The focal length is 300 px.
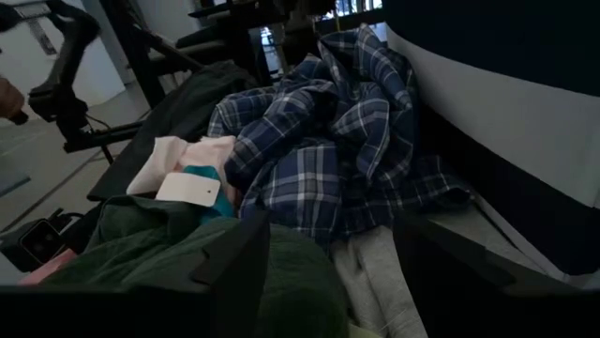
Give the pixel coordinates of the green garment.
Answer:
(178, 249)

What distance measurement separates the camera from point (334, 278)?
0.164m

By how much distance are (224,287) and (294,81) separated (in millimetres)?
292

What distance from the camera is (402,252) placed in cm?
9.7

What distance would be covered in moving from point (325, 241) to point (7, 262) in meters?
0.420

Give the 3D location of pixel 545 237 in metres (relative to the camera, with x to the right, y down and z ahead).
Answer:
(0.173, 0.047, 0.215)

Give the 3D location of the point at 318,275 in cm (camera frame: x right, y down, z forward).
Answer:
(0.8, 5.3, 15.3)

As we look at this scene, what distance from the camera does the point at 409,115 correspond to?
25.3 centimetres

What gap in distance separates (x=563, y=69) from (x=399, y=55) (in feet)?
0.600

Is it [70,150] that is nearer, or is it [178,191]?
[178,191]

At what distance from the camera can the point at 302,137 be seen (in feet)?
0.966

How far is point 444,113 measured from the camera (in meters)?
0.279

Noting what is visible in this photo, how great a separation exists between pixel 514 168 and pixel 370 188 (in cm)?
11.0

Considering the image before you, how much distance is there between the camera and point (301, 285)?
13.9 centimetres

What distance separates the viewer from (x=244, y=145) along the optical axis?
0.277 metres

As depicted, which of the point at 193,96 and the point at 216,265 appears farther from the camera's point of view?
the point at 193,96

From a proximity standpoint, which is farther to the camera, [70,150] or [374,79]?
[70,150]

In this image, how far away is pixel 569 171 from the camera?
0.171 meters
